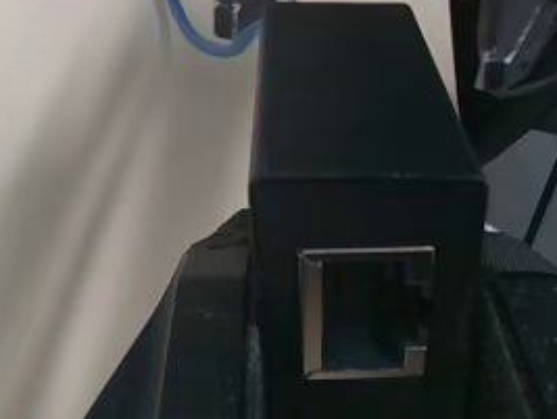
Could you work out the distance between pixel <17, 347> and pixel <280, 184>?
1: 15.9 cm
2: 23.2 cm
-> 1: 15.9 cm
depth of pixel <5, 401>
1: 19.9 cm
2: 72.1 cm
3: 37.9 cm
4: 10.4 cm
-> 1: 19.9 cm
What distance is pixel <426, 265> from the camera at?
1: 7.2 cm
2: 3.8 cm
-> 1: 7.2 cm
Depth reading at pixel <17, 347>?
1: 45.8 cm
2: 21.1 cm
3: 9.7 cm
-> 2: 21.1 cm
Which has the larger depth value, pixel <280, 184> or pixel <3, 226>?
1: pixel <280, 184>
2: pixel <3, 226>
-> 2: pixel <3, 226>
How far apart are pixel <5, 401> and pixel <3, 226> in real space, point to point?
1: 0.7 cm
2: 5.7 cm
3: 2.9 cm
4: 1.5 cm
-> 2: 5.7 cm
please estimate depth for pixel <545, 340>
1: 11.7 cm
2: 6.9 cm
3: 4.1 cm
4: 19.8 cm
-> 2: 6.9 cm
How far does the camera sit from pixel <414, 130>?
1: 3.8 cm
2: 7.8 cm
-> 2: 7.8 cm
